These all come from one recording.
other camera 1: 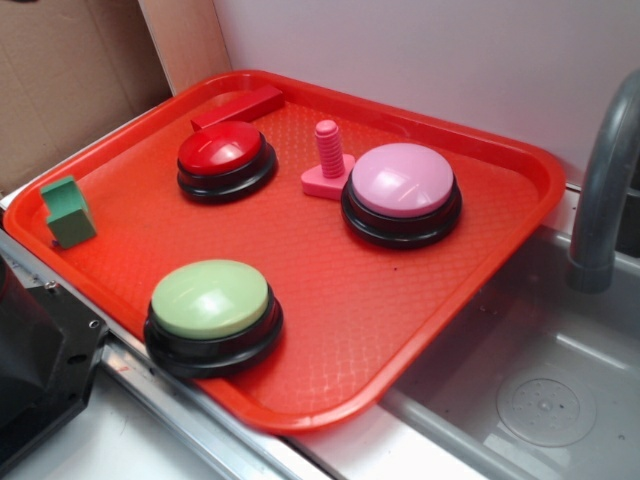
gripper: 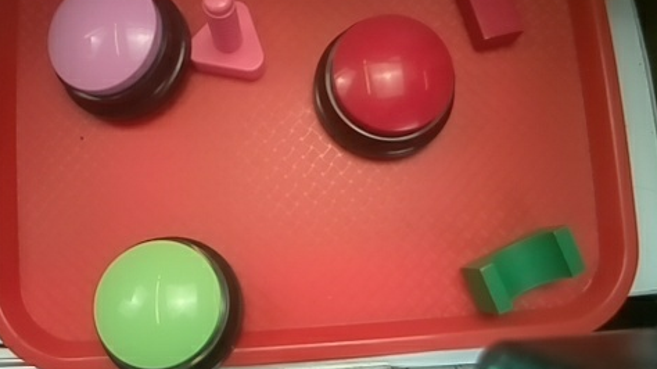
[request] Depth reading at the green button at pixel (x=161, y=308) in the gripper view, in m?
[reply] 0.228 m
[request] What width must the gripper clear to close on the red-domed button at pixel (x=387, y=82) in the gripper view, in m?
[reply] 0.075 m
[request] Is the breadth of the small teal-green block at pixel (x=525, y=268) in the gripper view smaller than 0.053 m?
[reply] Yes
